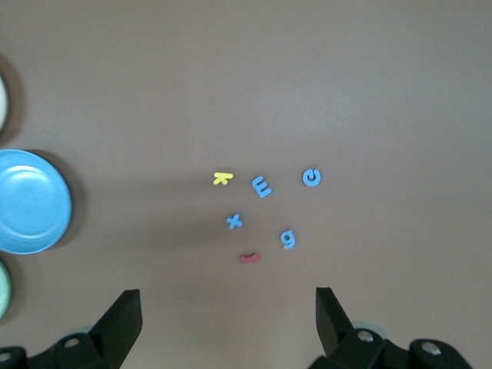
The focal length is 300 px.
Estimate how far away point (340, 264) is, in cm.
56.8
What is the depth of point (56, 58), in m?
0.528
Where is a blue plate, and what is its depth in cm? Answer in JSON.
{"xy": [34, 195], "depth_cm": 56.3}
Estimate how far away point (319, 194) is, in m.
0.549
